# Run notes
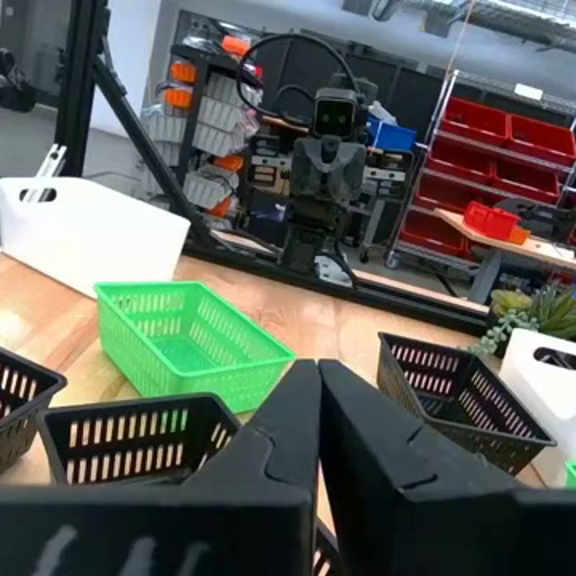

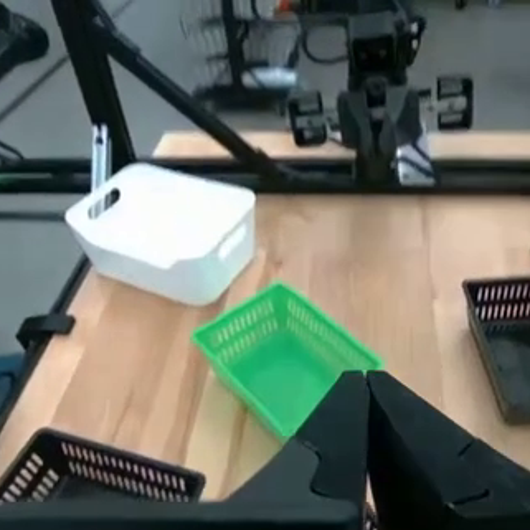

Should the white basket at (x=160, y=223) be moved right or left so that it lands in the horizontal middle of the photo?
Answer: Right.
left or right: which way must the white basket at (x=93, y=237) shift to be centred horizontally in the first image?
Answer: Right.
